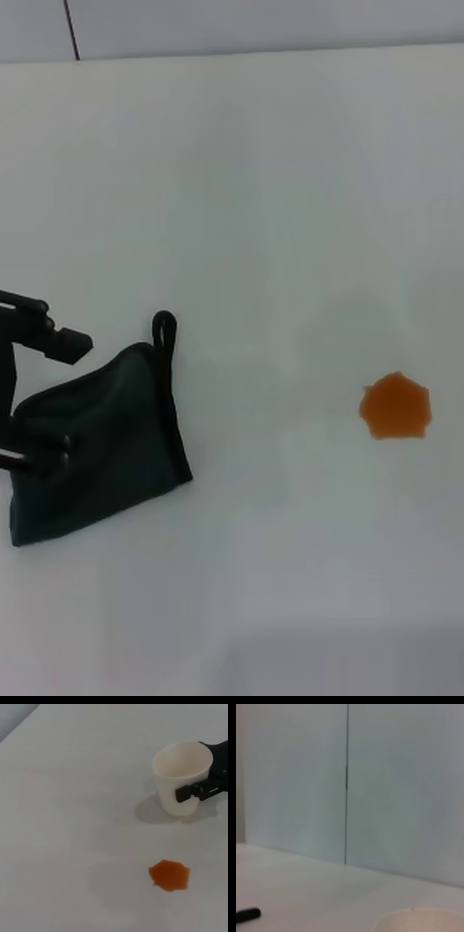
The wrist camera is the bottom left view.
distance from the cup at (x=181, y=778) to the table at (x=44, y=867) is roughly 20.0 cm
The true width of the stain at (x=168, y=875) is 4.7 cm.
